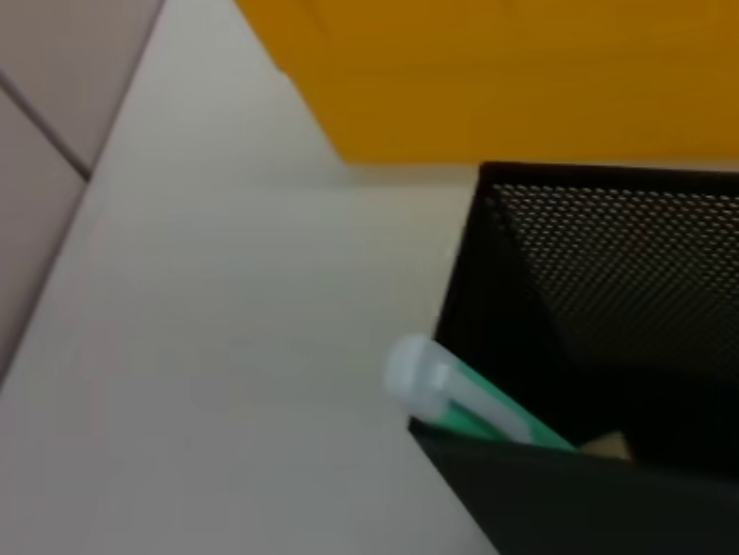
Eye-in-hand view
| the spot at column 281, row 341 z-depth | 415 millimeters |
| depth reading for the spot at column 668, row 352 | 331 millimeters |
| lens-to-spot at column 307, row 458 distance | 387 millimeters |
